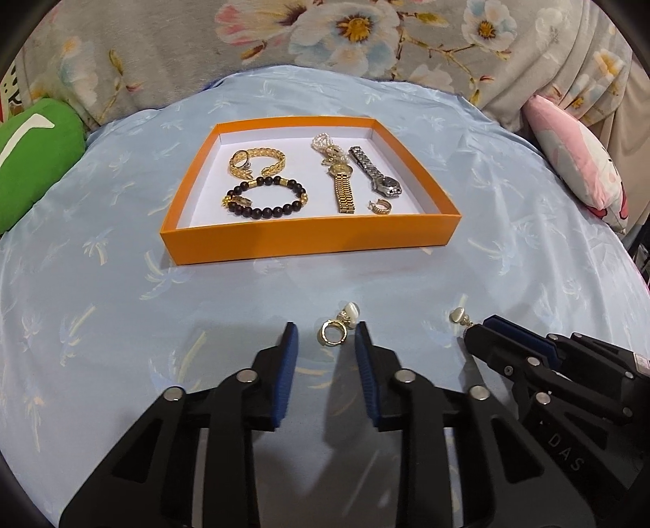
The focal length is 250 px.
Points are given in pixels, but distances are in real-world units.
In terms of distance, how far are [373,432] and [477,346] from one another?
7.5 centimetres

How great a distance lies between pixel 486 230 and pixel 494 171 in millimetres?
195

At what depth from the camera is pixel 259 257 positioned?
0.525ft

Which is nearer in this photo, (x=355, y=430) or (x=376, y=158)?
(x=355, y=430)

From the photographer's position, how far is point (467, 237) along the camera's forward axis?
0.194 m

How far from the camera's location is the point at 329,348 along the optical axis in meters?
0.127

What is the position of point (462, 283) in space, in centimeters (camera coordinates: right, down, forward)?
(9.9, 1.4, 16.1)

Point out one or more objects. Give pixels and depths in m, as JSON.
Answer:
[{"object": "orange box", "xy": [309, 239], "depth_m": 0.156}]

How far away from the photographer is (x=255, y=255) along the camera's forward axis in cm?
15.8

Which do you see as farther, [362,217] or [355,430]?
[362,217]

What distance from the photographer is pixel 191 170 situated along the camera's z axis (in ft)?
0.603

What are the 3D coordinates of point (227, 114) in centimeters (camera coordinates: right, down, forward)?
(-15.5, -23.7, 32.4)

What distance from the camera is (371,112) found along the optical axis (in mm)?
350

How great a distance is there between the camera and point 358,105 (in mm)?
349

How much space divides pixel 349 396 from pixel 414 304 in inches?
2.76

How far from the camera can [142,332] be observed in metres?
0.118

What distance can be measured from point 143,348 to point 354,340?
12.3 cm

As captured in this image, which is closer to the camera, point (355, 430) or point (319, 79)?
point (355, 430)
